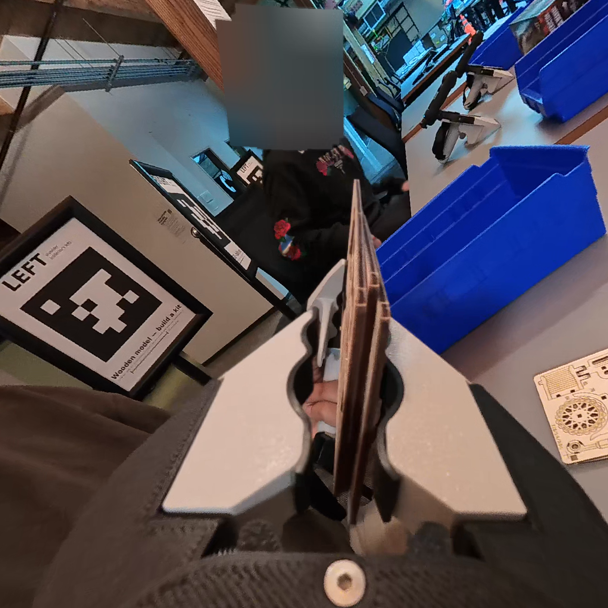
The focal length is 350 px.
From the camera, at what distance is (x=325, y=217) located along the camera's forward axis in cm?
116.9

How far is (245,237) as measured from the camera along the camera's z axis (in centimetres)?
123.6

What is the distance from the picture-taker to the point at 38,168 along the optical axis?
4.289m

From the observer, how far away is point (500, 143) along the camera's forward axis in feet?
2.555

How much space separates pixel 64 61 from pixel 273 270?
3.634m

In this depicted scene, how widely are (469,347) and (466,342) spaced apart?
12 millimetres

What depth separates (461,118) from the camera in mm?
877

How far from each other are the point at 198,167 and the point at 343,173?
160.38 inches

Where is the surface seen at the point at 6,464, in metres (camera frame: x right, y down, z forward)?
(-0.221, 0.125, 0.281)

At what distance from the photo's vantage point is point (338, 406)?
157mm

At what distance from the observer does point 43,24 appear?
3.938 meters

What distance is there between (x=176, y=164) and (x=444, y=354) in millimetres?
4714

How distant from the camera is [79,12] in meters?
4.069

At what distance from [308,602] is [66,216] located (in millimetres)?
776

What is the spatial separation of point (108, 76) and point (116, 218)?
1.417 m

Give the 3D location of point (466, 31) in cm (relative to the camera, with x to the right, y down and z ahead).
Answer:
(198.7, -320.8, 434.1)

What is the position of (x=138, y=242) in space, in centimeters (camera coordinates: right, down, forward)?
(-185.3, -65.0, 443.3)

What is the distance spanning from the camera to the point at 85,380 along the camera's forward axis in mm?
668
